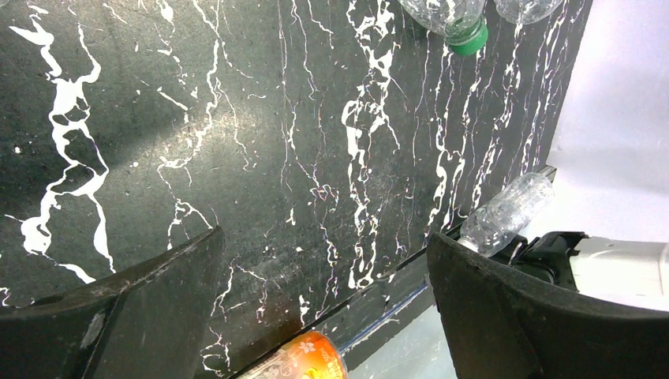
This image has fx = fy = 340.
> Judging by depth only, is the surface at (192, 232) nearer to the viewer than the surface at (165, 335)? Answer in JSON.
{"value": false}
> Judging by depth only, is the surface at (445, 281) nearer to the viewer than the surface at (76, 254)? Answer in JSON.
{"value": true}
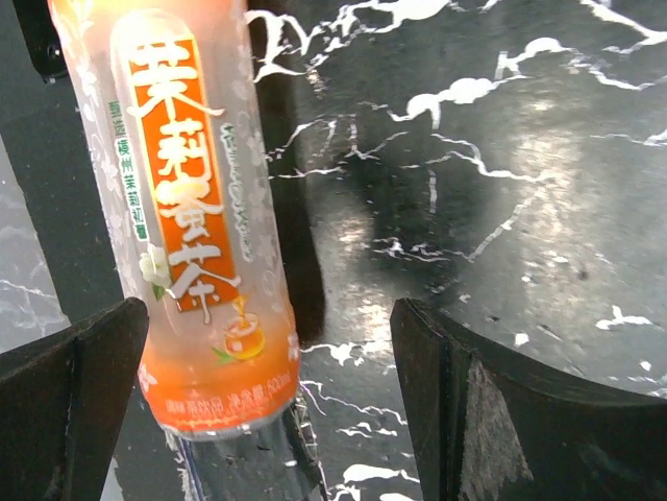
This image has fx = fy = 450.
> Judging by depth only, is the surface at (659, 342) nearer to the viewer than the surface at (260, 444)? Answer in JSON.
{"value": true}
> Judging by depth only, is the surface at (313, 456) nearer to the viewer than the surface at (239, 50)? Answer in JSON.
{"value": false}
